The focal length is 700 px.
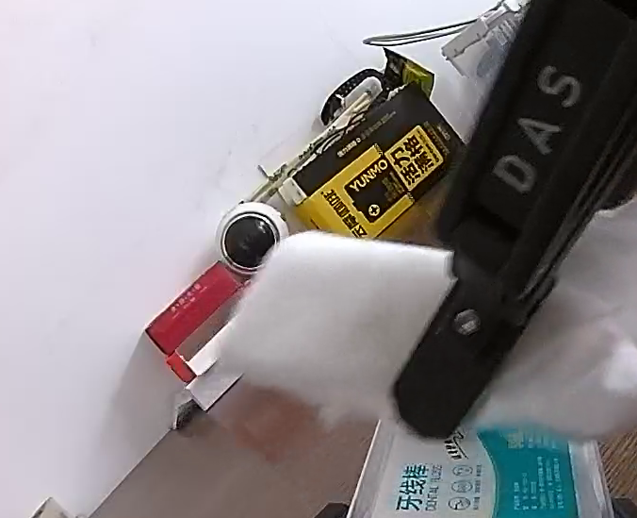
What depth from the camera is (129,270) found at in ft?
2.487

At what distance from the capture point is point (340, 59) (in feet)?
2.730

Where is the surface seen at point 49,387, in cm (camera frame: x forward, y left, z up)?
(72.2, 30.1, -12.9)

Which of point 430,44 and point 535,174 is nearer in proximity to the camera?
point 535,174

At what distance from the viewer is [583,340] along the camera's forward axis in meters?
0.117

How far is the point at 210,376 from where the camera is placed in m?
0.660

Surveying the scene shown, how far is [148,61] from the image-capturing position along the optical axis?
772 millimetres

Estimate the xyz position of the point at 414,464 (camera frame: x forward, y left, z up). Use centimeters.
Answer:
(13.3, -1.8, -4.0)

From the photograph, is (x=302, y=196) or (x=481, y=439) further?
(x=302, y=196)

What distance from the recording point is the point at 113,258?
75.3 cm

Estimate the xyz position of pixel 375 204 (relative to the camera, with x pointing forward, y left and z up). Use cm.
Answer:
(76.1, -6.1, 6.0)

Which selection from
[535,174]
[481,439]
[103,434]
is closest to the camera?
[535,174]

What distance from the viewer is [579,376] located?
0.118 m

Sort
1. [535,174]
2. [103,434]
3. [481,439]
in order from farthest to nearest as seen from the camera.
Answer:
[103,434]
[481,439]
[535,174]

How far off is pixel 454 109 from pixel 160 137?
34.6 cm

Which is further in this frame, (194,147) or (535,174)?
(194,147)

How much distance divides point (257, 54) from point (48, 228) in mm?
309

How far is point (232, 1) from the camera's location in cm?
79.9

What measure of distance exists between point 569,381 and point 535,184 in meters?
0.044

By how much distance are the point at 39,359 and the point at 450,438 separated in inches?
26.67

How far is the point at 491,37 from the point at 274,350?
64.5 cm

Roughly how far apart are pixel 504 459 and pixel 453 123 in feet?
2.389

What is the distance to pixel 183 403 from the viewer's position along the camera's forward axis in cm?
70.5
